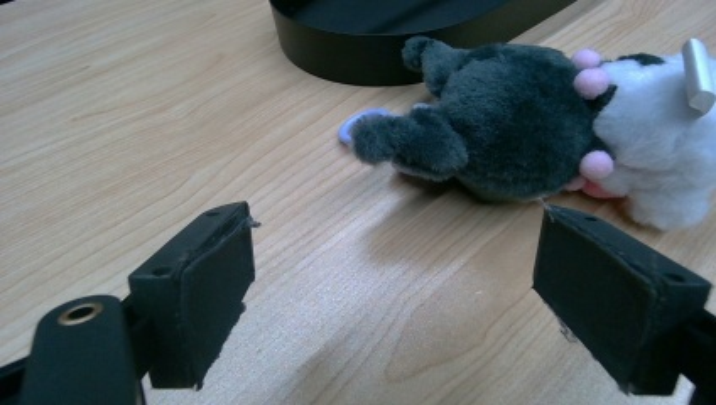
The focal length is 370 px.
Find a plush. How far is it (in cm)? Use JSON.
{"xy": [542, 122], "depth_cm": 12.4}
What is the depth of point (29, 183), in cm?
18.4
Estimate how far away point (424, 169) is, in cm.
13.1
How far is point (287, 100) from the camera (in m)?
0.211
